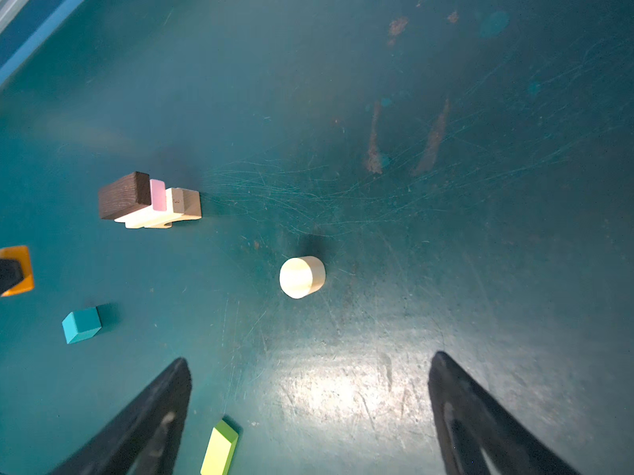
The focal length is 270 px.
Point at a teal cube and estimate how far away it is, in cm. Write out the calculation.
Pixel: (82, 325)
Edges: (77, 311), (85, 339)
Size in the image = sqrt((85 - 77)^2 + (339 - 311)^2) = 29 px
Physical size: about 3.8 cm
Depth = focal length * physical size / size in the image = 270 * 3.8 / 29 = 35.4 cm
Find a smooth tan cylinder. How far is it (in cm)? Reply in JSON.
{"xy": [301, 272], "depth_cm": 21.4}
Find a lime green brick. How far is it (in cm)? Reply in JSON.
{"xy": [219, 452], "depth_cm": 26.4}
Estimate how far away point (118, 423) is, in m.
0.065
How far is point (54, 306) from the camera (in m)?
0.428
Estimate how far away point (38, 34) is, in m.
0.486
